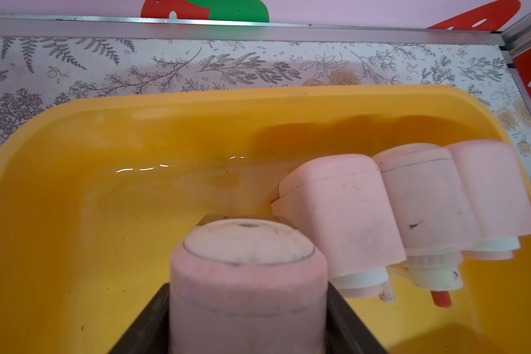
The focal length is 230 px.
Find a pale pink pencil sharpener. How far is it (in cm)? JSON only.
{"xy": [248, 281], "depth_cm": 6.3}
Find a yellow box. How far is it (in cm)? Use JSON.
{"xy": [108, 176], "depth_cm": 18.7}
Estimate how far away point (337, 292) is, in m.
0.085
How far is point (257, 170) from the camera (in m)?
0.212
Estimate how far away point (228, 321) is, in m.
0.061
